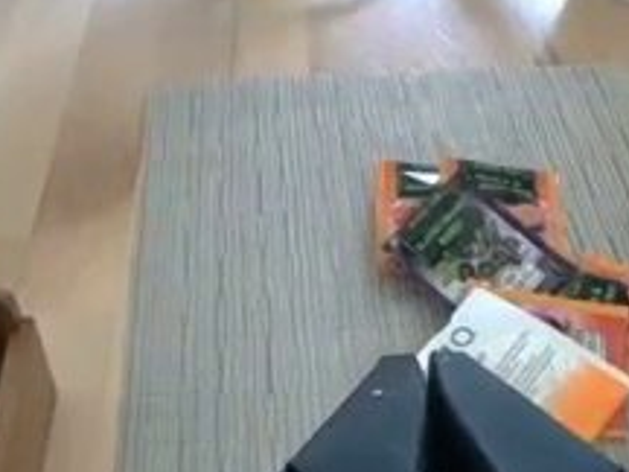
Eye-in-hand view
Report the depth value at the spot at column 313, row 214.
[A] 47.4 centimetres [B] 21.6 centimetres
A
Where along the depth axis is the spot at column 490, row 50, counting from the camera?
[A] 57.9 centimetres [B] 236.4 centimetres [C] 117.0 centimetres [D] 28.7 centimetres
A
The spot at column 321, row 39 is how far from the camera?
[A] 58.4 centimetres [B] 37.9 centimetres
A
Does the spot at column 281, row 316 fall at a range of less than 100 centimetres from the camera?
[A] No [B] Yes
B
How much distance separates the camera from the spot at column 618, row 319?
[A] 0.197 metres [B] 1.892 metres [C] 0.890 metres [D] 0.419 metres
D
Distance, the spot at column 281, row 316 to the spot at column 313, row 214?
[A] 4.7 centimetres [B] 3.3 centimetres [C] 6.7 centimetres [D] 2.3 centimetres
C
